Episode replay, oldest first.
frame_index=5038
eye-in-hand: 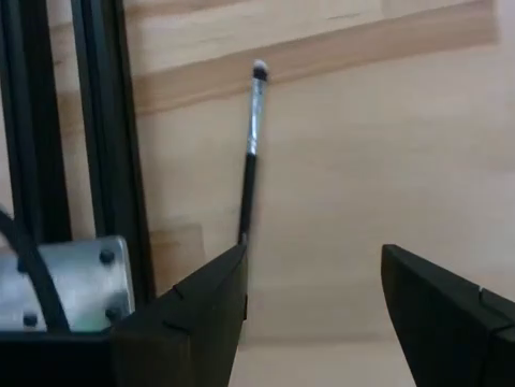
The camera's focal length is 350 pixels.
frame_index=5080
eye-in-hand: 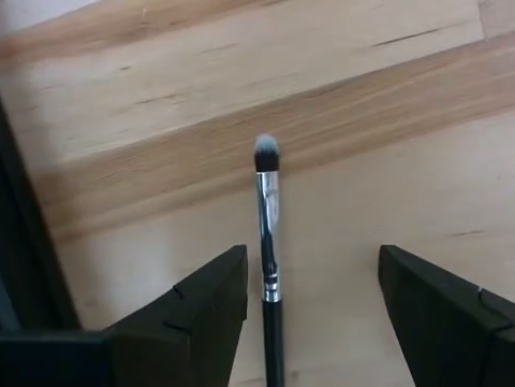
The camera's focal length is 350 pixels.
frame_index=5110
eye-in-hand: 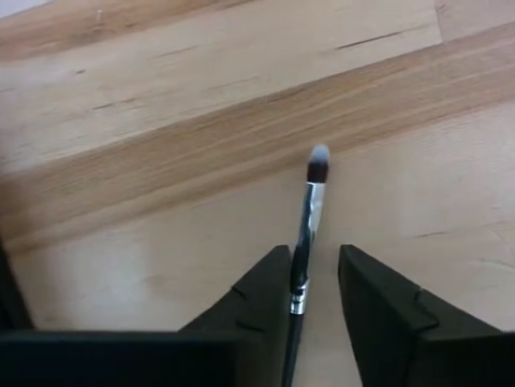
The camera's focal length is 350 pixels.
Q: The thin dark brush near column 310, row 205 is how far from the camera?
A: 11.0 cm
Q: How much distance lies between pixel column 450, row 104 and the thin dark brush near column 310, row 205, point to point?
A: 5.2 cm
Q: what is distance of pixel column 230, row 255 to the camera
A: 11.8 cm
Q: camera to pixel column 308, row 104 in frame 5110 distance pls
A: 10.7 cm
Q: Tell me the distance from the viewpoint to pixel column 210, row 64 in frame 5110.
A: 11.1 cm
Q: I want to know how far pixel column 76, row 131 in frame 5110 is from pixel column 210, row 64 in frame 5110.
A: 5.1 cm
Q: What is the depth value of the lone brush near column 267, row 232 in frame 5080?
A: 11.8 cm
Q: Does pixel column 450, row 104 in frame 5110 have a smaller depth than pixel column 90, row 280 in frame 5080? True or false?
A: true
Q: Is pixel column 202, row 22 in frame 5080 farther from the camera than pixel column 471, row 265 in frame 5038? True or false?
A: false
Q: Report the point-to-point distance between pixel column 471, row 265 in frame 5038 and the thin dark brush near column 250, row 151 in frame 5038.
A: 13.5 cm
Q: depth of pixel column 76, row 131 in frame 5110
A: 12.1 cm
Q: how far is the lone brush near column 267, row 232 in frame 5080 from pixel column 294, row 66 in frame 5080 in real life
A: 5.5 cm
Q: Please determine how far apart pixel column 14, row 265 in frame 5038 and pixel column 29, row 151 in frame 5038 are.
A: 7.3 cm
